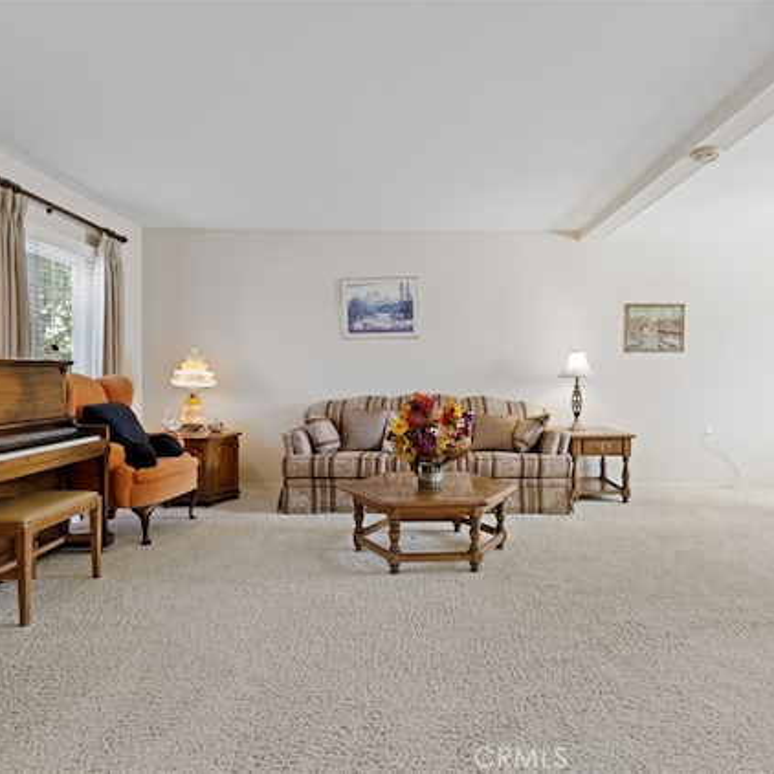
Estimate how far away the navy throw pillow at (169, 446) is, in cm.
424.2
